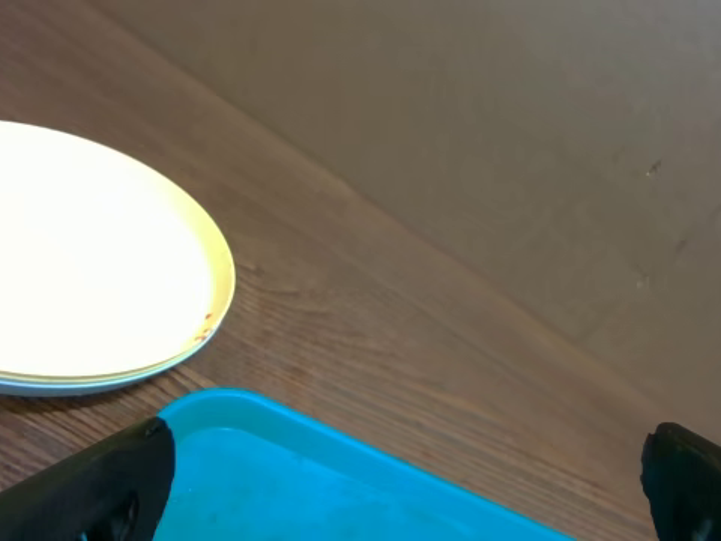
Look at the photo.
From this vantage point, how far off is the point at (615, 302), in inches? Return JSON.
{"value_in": 24.4}
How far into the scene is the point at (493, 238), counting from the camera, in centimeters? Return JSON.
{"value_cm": 61.7}
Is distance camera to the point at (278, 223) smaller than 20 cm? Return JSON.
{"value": false}
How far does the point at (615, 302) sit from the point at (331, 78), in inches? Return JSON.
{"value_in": 18.2}
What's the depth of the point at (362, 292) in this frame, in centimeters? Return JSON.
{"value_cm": 45.4}
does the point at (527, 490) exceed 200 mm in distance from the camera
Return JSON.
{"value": true}
